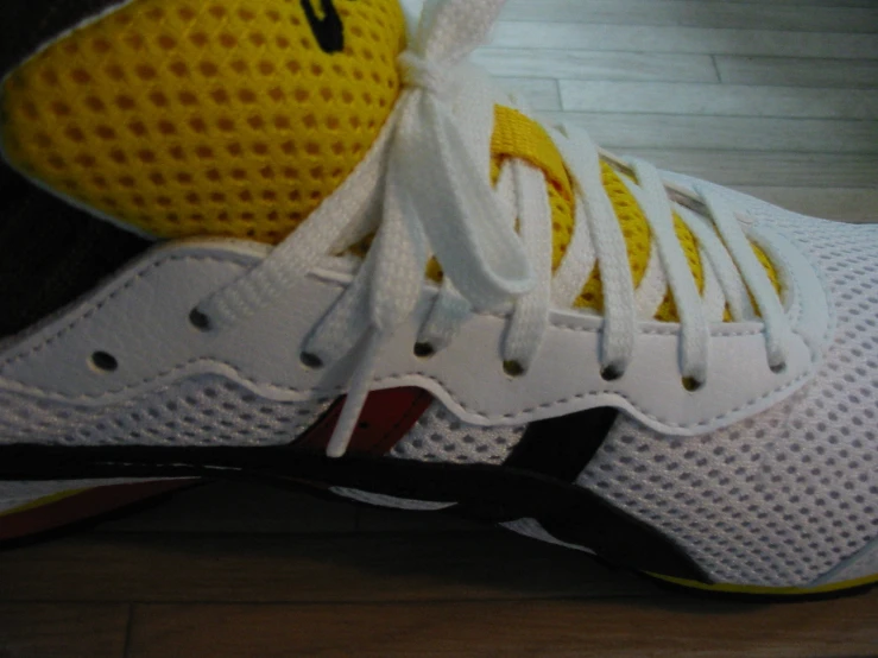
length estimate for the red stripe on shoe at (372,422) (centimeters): 2.8
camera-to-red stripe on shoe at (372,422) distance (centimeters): 22.6
